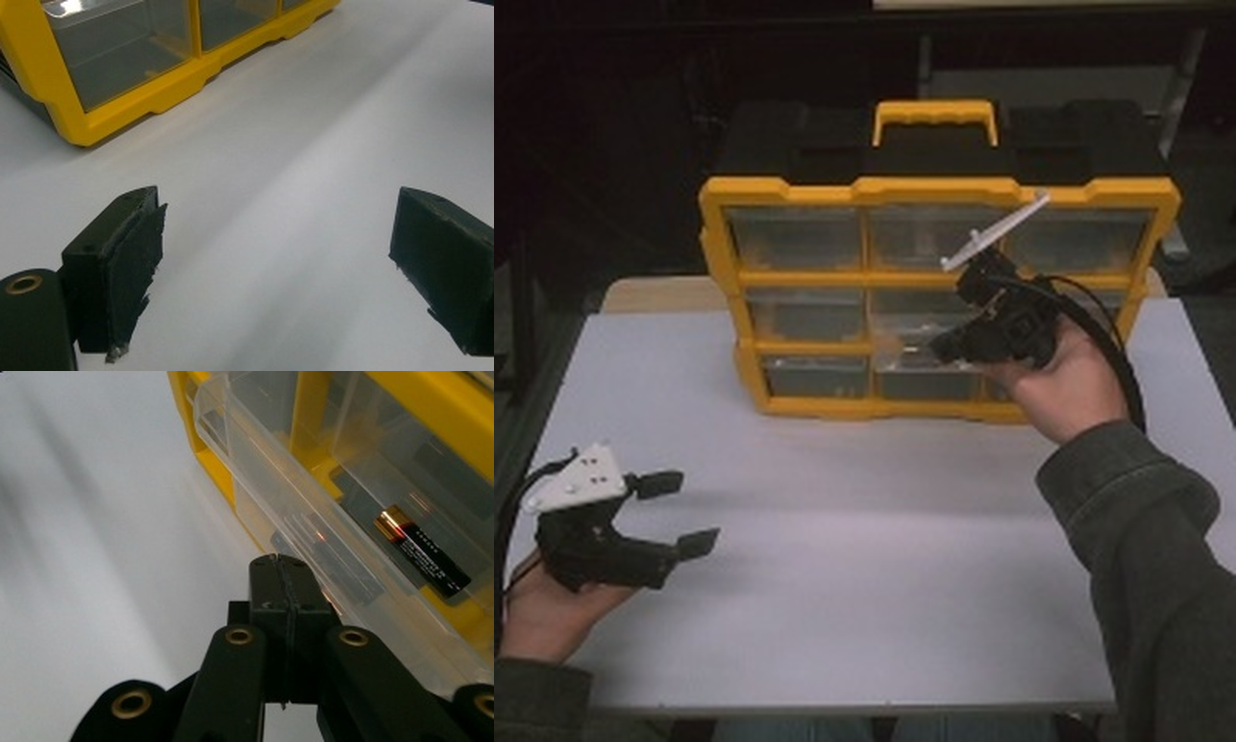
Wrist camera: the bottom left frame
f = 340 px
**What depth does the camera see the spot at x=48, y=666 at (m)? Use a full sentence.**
The depth of the spot at x=48, y=666 is 0.271 m.

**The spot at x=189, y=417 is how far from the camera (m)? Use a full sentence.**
Measured from the camera, the spot at x=189, y=417 is 0.280 m away.

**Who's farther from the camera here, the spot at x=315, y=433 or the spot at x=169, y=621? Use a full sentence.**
Comparing how far the spot at x=315, y=433 and the spot at x=169, y=621 are from the camera, the farther is the spot at x=169, y=621.

